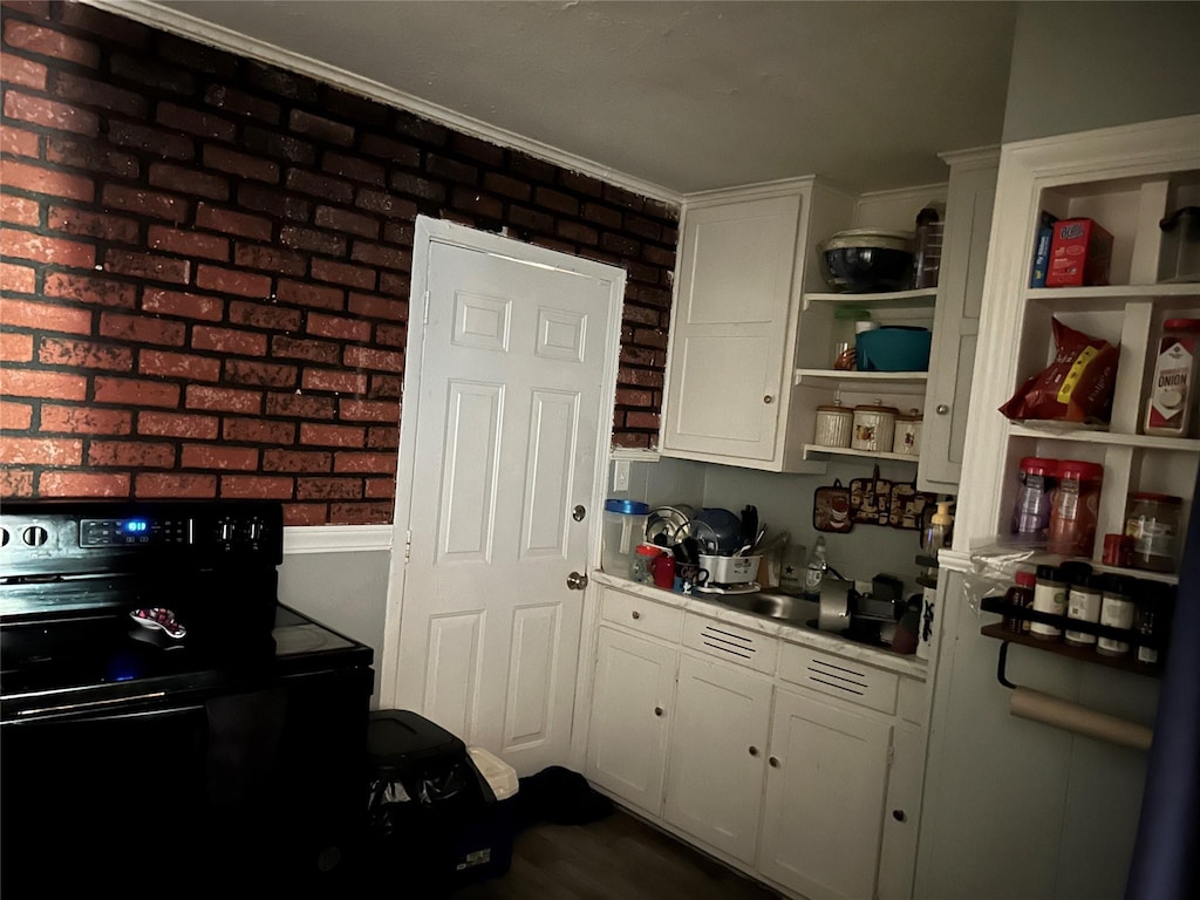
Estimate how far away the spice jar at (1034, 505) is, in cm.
188.1
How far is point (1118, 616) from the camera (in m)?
1.592
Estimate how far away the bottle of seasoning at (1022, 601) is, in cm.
176.1
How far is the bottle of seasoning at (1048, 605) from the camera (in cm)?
168.3
